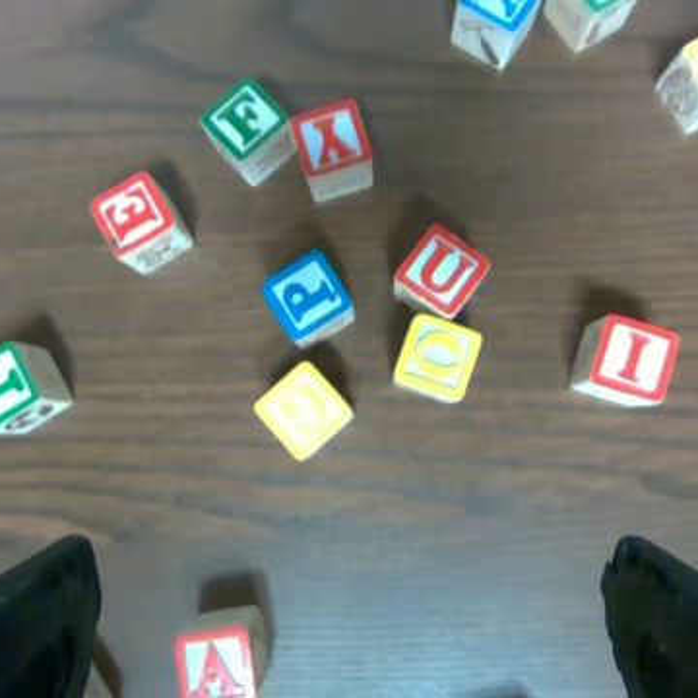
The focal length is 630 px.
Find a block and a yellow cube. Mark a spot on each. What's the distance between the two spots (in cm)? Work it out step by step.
Block: pixel (12, 386), depth ≈ 26.8 cm
Yellow cube: pixel (305, 410), depth ≈ 26.0 cm
Difference in the image plane ≈ 12.6 cm
Depth difference = 26.8 - 26.0 = 0.8 cm
Distance = √(difference in the image plane² + depth difference²) = √(12.6² + 0.8²) = 12.6 cm
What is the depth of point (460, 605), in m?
0.275
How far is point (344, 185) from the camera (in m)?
0.289
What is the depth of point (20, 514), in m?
0.291
